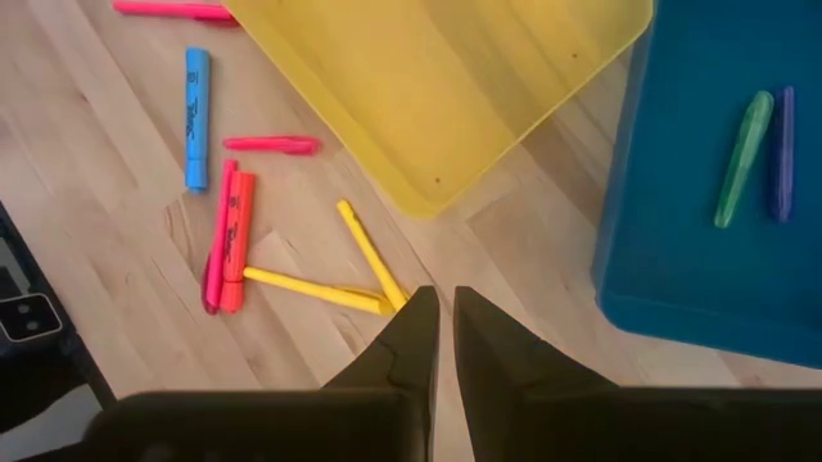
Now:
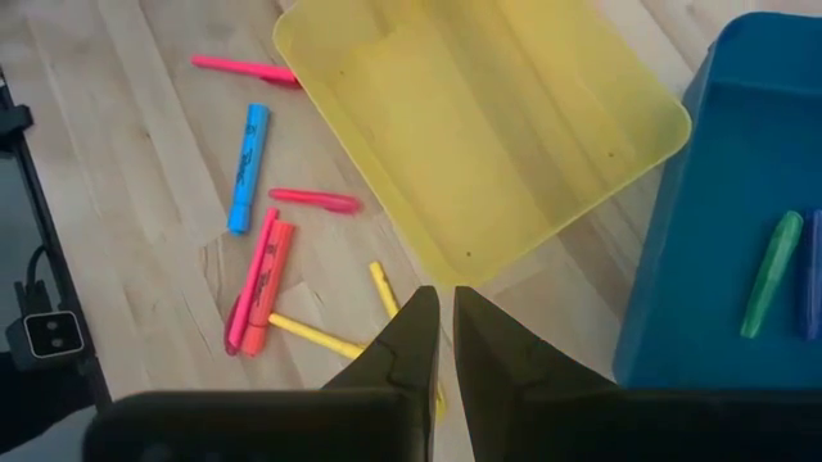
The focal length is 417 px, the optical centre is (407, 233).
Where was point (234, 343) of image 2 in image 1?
[213, 302]
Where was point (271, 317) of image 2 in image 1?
[246, 271]
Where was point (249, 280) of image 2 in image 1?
[218, 237]
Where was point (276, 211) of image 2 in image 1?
[234, 161]
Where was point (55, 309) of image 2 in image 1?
[25, 293]
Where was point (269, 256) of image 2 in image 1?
[233, 209]
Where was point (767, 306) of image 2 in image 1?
[739, 192]
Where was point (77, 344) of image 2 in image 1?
[55, 325]
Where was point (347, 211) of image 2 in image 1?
[306, 152]
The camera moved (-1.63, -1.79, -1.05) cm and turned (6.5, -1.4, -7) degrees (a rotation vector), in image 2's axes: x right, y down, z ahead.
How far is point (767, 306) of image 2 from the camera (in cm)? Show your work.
Match in image 1: (739, 192)
Lens distortion: small
Corrected for the turn = (739, 192) rotated by (-6.5, 1.4, 7) degrees = (756, 281)
Parallax in y = 281 − 306 = -25 px
Pixels from centre = 281 − 233 = 48 px
Depth = (focal length × move down − pixels from centre × move ahead) ÷ parallax = (417 × (-1.79) − 48 × (-1.05)) ÷ (-25) = (-746.43 − (-50.4)) ÷ (-25) = -696.03 ÷ (-25) = 27.8 cm
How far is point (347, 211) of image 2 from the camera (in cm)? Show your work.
Match in image 1: (306, 152)
Lens distortion: small
Corrected for the turn = (306, 152) rotated by (-6.5, 1.4, 7) degrees = (326, 190)
Parallax in x = 326 − 347 = -21 px
Pixels from centre = 326 − 407 = -81 px
Depth = (focal length × move right − pixels from centre × move ahead) ÷ parallax = (417 × (-1.63) − (-81) × (-1.05)) ÷ (-21) = (-679.71 − 85.05) ÷ (-21) = -764.76 ÷ (-21) = 36.4 cm
